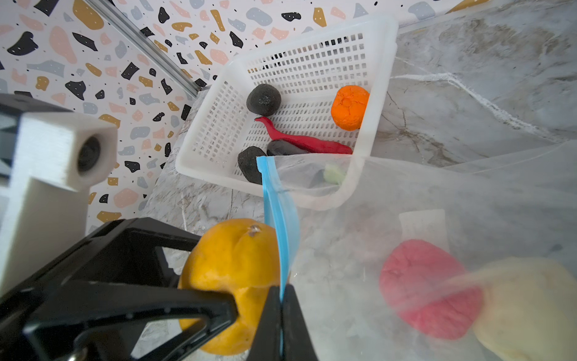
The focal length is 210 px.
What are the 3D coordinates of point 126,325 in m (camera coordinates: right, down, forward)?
(-0.072, 0.060, 0.091)

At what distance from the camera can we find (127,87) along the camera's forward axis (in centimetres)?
59.6

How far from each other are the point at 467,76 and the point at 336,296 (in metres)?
0.331

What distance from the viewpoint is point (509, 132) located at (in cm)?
24.9

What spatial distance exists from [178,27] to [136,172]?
0.413 metres

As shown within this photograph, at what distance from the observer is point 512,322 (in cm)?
19.0

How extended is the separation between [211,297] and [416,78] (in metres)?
0.390

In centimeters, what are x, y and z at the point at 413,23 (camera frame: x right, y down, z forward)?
(23.9, -28.2, 40.3)

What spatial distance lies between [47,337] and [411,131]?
372 mm

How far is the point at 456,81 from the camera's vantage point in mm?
301

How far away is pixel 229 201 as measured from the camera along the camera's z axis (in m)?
0.430

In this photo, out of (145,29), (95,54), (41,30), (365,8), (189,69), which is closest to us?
(365,8)

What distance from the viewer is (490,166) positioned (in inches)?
9.64

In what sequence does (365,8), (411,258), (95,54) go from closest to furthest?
1. (411,258)
2. (365,8)
3. (95,54)

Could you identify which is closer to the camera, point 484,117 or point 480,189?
point 480,189

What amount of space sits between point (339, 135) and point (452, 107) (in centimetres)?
15.3

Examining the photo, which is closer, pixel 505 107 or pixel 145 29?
pixel 505 107

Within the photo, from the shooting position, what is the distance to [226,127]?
0.454 meters

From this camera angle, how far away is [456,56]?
0.315 m

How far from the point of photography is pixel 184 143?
394mm

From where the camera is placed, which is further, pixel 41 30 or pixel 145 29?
pixel 145 29

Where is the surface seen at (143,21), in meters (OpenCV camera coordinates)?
(-0.405, -0.414, 0.557)

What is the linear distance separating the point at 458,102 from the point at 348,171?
8.10 inches
